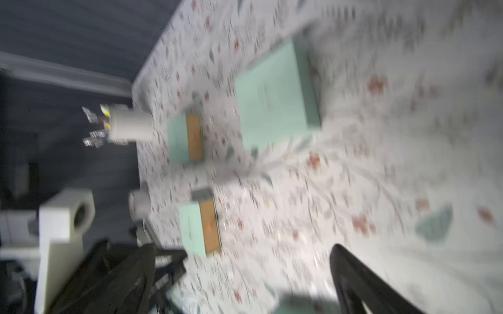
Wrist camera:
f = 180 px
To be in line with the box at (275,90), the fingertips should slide 3 centimetres to the right.
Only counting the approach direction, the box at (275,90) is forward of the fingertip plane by 15 centimetres.
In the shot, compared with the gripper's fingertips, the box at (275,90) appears higher.
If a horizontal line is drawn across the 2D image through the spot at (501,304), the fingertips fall above it.
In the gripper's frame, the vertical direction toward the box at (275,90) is up.
